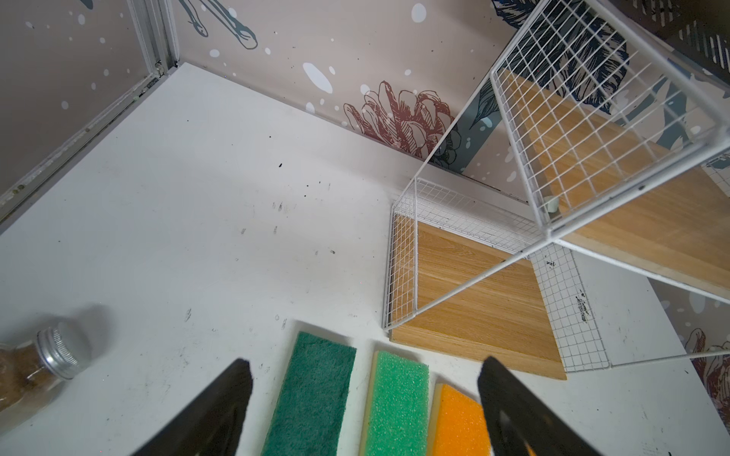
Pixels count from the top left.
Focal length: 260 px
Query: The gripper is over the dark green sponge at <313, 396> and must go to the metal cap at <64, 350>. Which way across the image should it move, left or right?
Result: left
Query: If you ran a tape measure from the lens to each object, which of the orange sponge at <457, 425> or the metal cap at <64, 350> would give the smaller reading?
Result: the metal cap
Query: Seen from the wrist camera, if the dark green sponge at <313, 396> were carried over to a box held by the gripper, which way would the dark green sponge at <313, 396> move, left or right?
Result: right
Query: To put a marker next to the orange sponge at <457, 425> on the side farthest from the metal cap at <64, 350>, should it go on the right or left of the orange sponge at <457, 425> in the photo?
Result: right
